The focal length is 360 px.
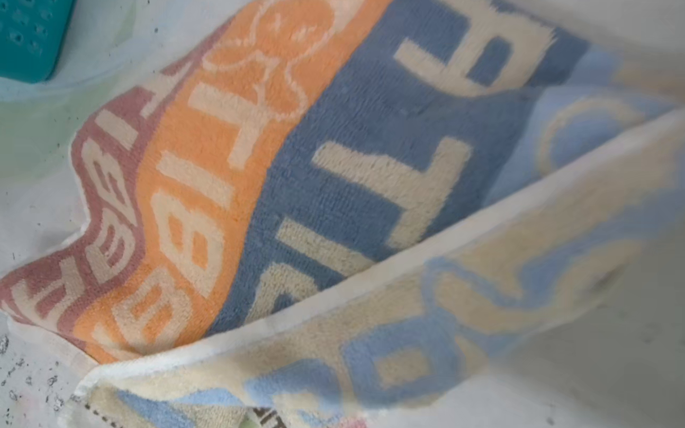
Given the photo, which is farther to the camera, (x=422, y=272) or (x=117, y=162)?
(x=117, y=162)

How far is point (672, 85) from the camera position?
14.5 cm

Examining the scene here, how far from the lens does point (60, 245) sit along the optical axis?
0.648 ft

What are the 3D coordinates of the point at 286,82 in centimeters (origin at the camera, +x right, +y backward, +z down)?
(-2.3, -14.2, -4.7)

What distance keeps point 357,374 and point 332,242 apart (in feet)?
0.152

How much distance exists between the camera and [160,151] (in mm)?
148

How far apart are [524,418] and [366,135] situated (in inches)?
4.42

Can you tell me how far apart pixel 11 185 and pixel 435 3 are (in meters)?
0.288

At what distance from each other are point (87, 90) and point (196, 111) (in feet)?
0.429

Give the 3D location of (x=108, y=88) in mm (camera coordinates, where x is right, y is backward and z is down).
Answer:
(-149, -210, -75)

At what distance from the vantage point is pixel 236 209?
13.5 cm

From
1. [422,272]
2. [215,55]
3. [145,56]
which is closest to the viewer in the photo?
[422,272]

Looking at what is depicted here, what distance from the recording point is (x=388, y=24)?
150mm

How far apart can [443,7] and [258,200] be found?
3.91 inches

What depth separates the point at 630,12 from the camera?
15.1 centimetres

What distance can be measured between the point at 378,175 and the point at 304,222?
0.099 ft

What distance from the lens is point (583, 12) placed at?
155mm

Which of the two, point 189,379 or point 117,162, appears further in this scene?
point 117,162

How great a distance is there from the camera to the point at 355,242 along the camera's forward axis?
0.417ft

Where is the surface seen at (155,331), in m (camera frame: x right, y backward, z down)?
(-0.087, -0.149, 0.051)

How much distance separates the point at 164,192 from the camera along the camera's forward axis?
14.7 cm

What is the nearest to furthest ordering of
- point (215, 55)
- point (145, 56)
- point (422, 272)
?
1. point (422, 272)
2. point (215, 55)
3. point (145, 56)

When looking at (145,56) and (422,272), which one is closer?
(422,272)
